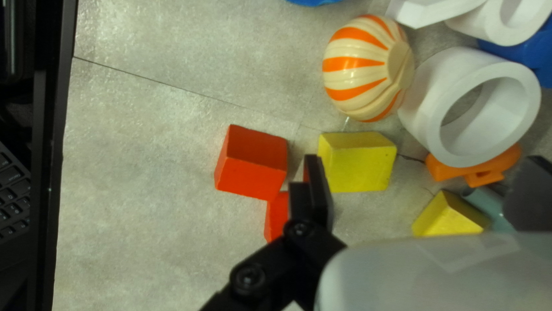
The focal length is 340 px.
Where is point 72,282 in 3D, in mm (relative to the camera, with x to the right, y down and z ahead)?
(-166, 104, 279)

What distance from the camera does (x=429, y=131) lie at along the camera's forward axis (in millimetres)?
195

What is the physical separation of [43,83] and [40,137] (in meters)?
0.037

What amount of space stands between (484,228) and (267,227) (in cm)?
15.6

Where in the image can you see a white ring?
[441,106]

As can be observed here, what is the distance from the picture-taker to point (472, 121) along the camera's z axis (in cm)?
22.7

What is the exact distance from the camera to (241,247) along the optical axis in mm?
278

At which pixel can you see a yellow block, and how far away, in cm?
(356, 162), 20.7 cm

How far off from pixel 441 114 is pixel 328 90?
0.065 metres

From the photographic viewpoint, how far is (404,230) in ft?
0.945

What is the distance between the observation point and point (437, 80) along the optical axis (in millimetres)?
194

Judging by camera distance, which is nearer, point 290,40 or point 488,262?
point 488,262

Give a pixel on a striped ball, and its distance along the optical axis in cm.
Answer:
[359, 68], 16.7 cm

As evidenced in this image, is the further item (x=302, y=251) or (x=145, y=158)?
(x=145, y=158)

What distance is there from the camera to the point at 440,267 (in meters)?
0.074

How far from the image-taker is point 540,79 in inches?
7.35

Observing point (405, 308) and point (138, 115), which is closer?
point (405, 308)

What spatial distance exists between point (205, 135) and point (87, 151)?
0.077m

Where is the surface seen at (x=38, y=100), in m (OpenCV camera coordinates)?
(-0.142, -0.033, 0.205)

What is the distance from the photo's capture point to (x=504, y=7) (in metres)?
0.176
